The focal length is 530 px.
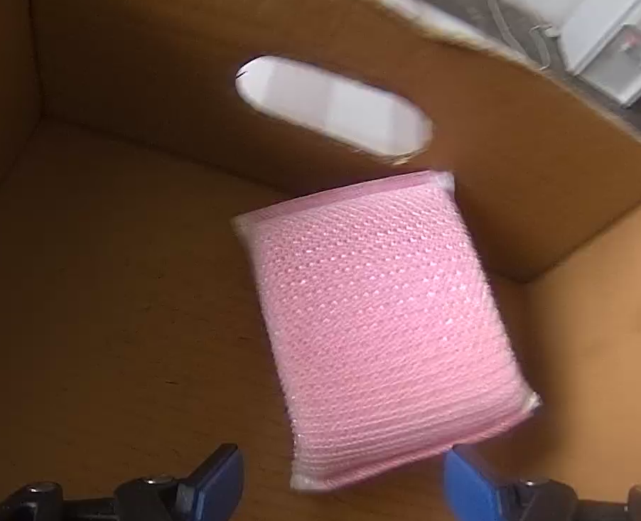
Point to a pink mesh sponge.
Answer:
[376, 330]

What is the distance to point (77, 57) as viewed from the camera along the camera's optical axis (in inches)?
7.98

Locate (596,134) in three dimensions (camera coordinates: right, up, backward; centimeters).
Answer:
(10.8, 5.3, -18.7)

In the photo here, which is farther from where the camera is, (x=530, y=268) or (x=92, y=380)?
(x=530, y=268)

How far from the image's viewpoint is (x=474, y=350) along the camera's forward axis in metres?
0.190

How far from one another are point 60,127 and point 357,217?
15.6 cm

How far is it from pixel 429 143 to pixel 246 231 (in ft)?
0.266

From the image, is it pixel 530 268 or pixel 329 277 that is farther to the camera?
pixel 530 268

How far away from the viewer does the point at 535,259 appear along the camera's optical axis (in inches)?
9.51

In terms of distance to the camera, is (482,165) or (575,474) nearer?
(575,474)

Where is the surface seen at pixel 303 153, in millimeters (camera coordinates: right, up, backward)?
(-7, 46, -227)

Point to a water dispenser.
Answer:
[625,39]

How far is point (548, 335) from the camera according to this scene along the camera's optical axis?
0.756 feet

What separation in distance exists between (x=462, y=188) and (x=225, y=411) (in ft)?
0.442

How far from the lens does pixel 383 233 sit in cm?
20.3

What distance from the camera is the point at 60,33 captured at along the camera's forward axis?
7.56 inches

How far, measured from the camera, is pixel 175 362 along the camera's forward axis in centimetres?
20.5

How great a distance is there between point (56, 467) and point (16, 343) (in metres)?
0.052

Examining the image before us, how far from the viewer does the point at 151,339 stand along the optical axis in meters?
0.206
